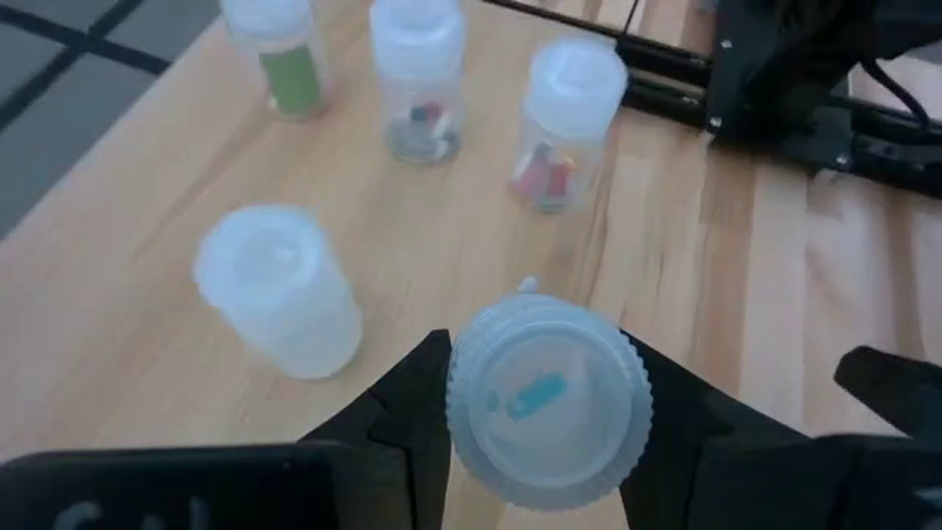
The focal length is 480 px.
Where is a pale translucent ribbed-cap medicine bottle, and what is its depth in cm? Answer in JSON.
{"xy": [273, 24], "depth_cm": 17.3}
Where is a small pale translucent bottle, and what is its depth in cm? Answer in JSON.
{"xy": [270, 278], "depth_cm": 11.6}
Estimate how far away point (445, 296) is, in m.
0.174
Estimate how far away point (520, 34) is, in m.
0.239
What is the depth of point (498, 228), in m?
0.189
